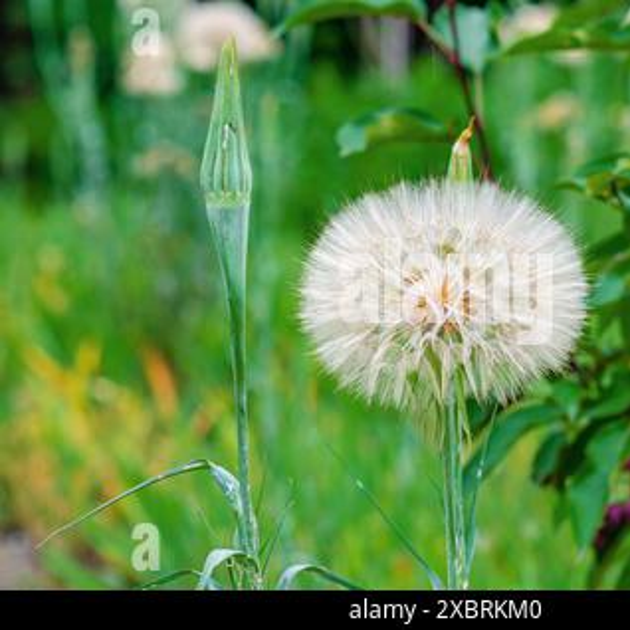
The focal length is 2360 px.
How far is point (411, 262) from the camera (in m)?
0.754
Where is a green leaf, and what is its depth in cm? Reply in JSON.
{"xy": [131, 492], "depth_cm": 71.3}
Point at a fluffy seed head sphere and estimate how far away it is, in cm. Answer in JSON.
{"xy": [442, 294], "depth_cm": 74.6}
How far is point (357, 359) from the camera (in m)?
0.759
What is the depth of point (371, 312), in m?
0.752
